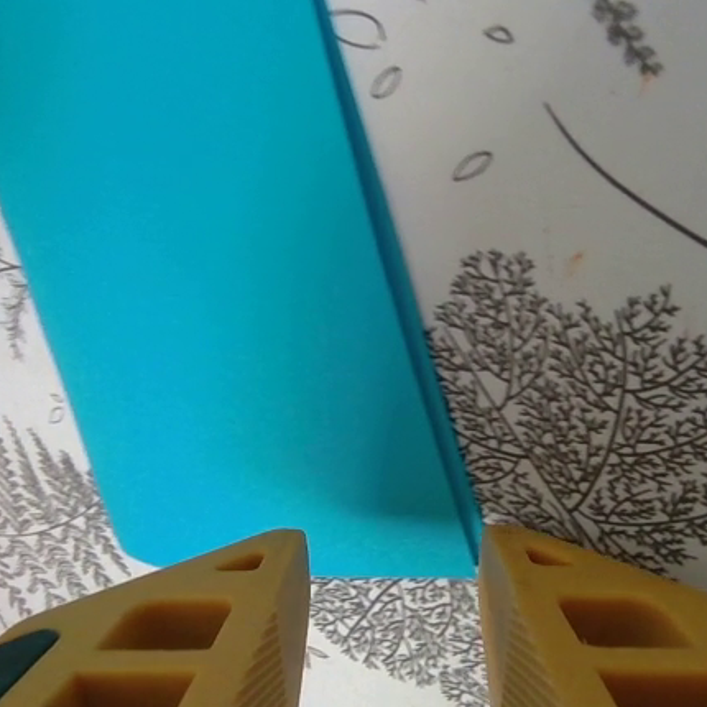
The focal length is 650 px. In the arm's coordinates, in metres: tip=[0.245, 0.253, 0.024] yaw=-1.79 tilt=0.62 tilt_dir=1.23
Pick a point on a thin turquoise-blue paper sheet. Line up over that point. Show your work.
Thin turquoise-blue paper sheet: at (150, 78)
Where the gripper would land: (431, 523)
Gap right in the image: about -0.053 m
Gap up in the image: about 0.065 m
Image right, in the arm's axes = (cos(yaw), sin(yaw)) = (cos(-1.79), sin(-1.79)) = (-0.217, -0.976)
Image up, in the arm's axes = (-sin(yaw), cos(yaw)) = (0.976, -0.217)
Move = gap right * image right + gap up * image up = -0.053 * (-0.217, -0.976) + 0.065 * (0.976, -0.217) = (0.075, 0.038) m
Target = tip + move = (0.245, 0.253) + (0.075, 0.038) = (0.320, 0.291) m
Length of the move = sqrt(0.075^2 + 0.038^2) = 0.084 m
Lined up before moving (within 0.02 m)? 0.084 >= 0.02, so no
